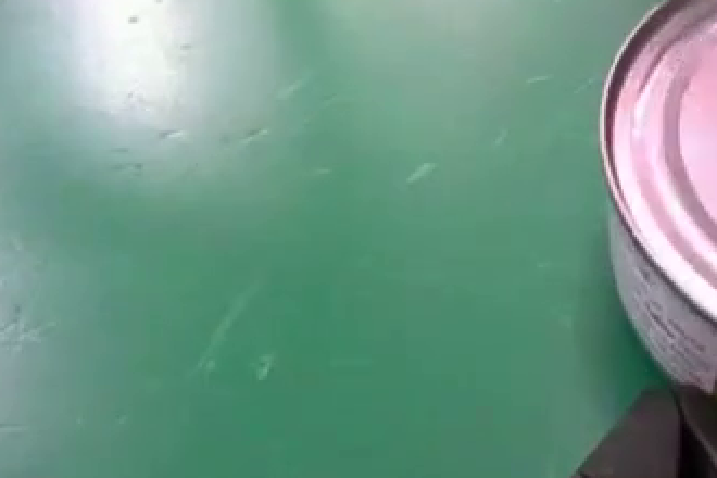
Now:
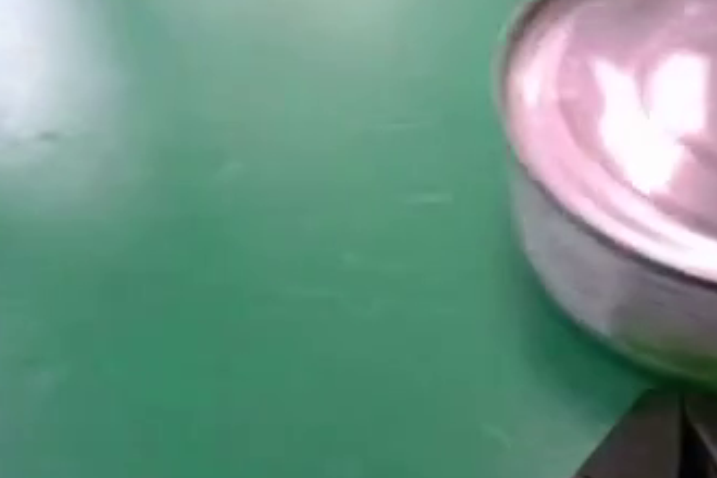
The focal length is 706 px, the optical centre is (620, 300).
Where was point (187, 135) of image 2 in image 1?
[356, 113]
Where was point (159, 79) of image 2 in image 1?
[327, 58]
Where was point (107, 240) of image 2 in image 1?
[285, 210]
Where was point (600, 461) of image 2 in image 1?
on the gripper
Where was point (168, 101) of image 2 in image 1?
[336, 79]
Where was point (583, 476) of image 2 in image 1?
on the gripper
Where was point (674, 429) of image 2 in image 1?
on the gripper
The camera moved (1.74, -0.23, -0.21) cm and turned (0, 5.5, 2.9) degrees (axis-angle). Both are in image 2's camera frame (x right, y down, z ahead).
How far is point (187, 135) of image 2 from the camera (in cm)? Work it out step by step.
Same point in image 1: (356, 113)
Lens distortion: small
Without the rotation = (356, 113) rotated by (0, -5.5, -2.9) degrees = (266, 121)
Disparity in x = 266 - 187 = 79 px
Pixels from centre = 266 - 620 = -354 px
Depth = (focal length × move right - pixels from centre × move ahead) / disparity = (706 × 1.74 - (-354) × (-0.21)) / 79 = (1228.44 - 74.34) / 79 = 1154.1 / 79 = 14.6 cm
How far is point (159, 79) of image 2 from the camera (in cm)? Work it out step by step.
Same point in image 1: (327, 58)
Lens distortion: small
Without the rotation = (327, 58) rotated by (0, -5.5, -2.9) degrees = (231, 64)
Disparity in x = 231 - 159 = 72 px
Pixels from centre = 231 - 620 = -389 px
Depth = (focal length × move right - pixels from centre × move ahead) / disparity = (706 × 1.74 - (-389) × (-0.21)) / 72 = (1228.44 - 81.69) / 72 = 1146.75 / 72 = 15.9 cm
